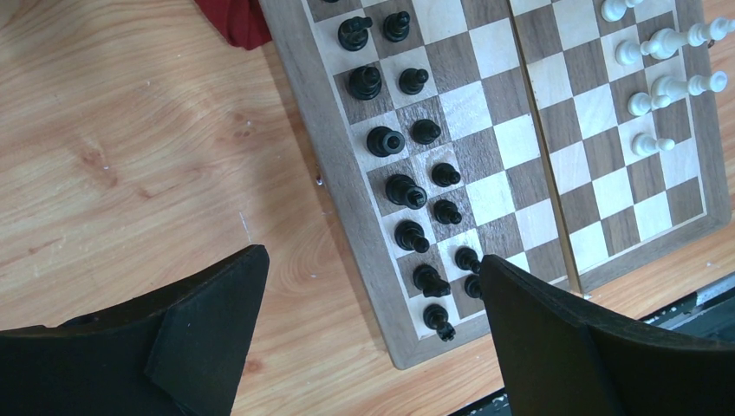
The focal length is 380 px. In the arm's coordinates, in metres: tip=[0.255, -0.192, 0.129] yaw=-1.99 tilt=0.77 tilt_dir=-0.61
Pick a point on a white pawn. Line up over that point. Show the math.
White pawn: at (644, 145)
Going straight down, the gripper lands at: (347, 222)
Error right in the image ≈ 0.208 m
Error up in the image ≈ 0.054 m
Image right, in the arm's axes = (cos(yaw), sin(yaw)) = (cos(-1.99), sin(-1.99)) = (-0.407, -0.913)
Image up, in the arm's axes = (-sin(yaw), cos(yaw)) = (0.913, -0.407)
Move = error right × image right + error up × image up = 0.208 × (-0.407, -0.913) + 0.054 × (0.913, -0.407) = (-0.035, -0.212) m
New position = tip + move = (0.255, -0.192) + (-0.035, -0.212) = (0.220, -0.404) m
Length of the move = √((-0.035)² + (-0.212)²) = 0.215 m
Already lined up (within 0.02 m)? 0.215 ≥ 0.02, so no
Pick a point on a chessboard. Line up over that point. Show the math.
Chessboard: at (522, 99)
Going straight down, the gripper lands at: (347, 222)
Error right in the image ≈ 0.114 m
Error up in the image ≈ 0.081 m
Image right, in the arm's axes = (cos(yaw), sin(yaw)) = (cos(-1.99), sin(-1.99)) = (-0.407, -0.913)
Image up, in the arm's axes = (-sin(yaw), cos(yaw)) = (0.913, -0.407)
Move = error right × image right + error up × image up = 0.114 × (-0.407, -0.913) + 0.081 × (0.913, -0.407) = (0.028, -0.137) m
New position = tip + move = (0.255, -0.192) + (0.028, -0.137) = (0.283, -0.329) m
Length of the move = √(0.028² + (-0.137)²) = 0.140 m
Already lined up (within 0.02 m)? 0.140 ≥ 0.02, so no
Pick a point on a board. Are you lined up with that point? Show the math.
Board: at (496, 143)
Going straight down, the gripper lands at: (347, 222)
Error right in the image ≈ 0.098 m
Error up in the image ≈ 0.052 m
Image right, in the arm's axes = (cos(yaw), sin(yaw)) = (cos(-1.99), sin(-1.99)) = (-0.407, -0.913)
Image up, in the arm's axes = (-sin(yaw), cos(yaw)) = (0.913, -0.407)
Move = error right × image right + error up × image up = 0.098 × (-0.407, -0.913) + 0.052 × (0.913, -0.407) = (0.008, -0.111) m
New position = tip + move = (0.255, -0.192) + (0.008, -0.111) = (0.263, -0.303) m
Length of the move = √(0.008² + (-0.111)²) = 0.111 m
Lined up (within 0.02 m)? 0.111 ≥ 0.02, so no
